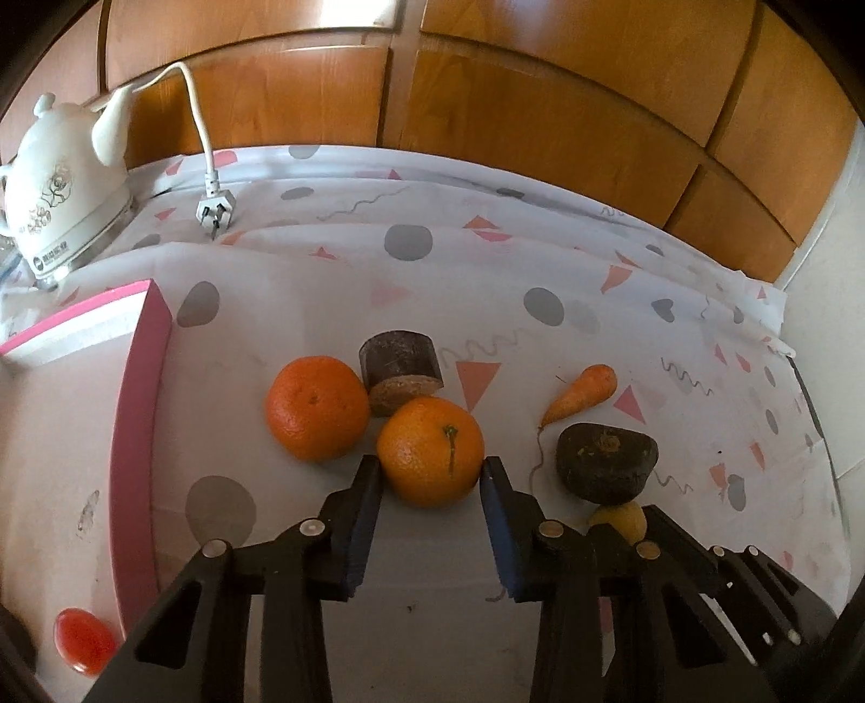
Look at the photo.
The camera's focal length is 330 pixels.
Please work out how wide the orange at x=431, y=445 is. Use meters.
0.036 meters
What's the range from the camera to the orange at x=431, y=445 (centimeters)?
10.6 centimeters
